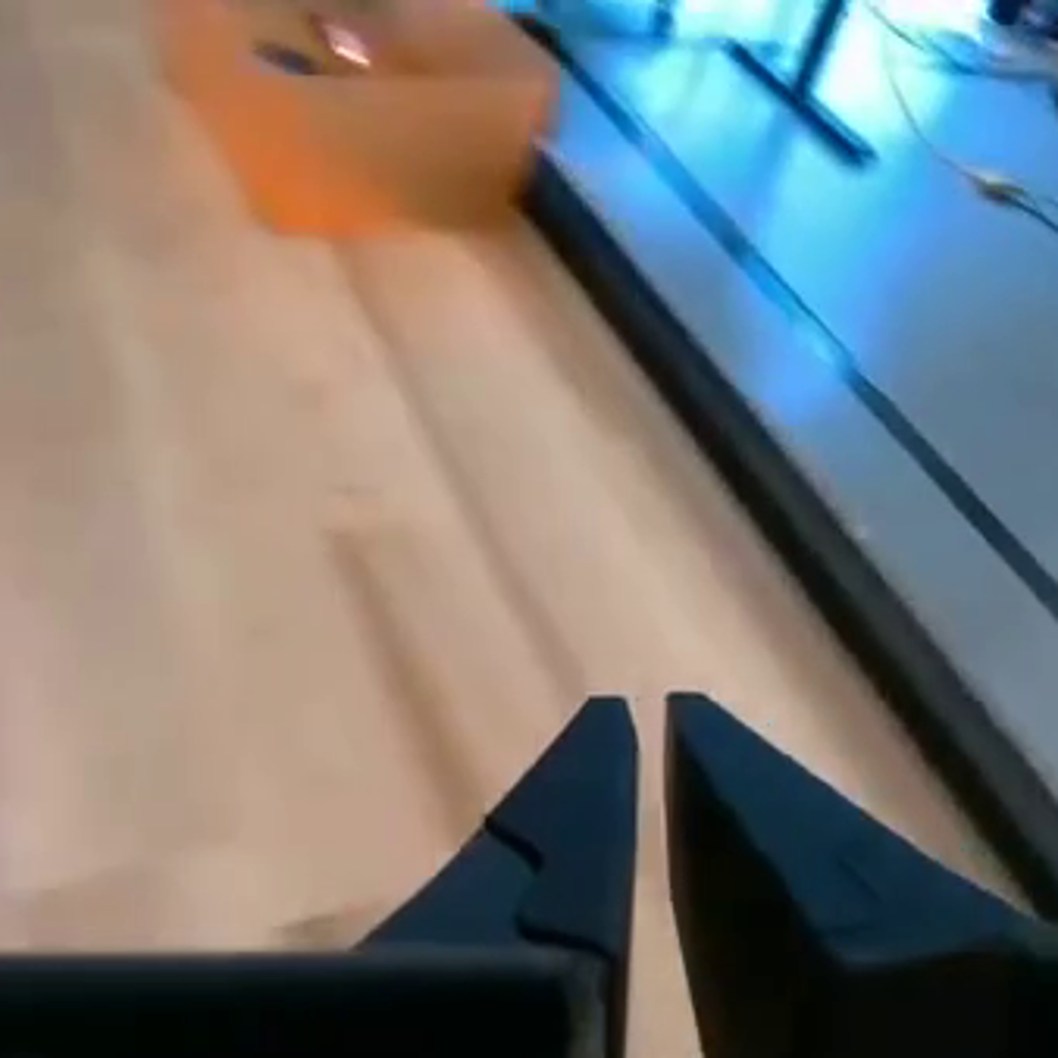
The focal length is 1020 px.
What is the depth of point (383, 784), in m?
0.25
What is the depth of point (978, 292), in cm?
259.8
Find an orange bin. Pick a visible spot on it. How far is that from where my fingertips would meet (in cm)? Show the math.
Where the fingertips would meet: at (653, 739), depth ≈ 10.9 cm
Orange bin: at (370, 151), depth ≈ 39.1 cm
Forward = object depth - fingertip depth = 39.1 - 10.9 = 28.2 cm
Right of the fingertips ≈ -8.1 cm
Down from the fingertips ≈ -17.8 cm
Straight-line distance = √(forward² + right² + down²) = √(28.2² + (-8.1)² + (-17.8)²) = 34.3 cm
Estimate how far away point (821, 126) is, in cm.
309.5
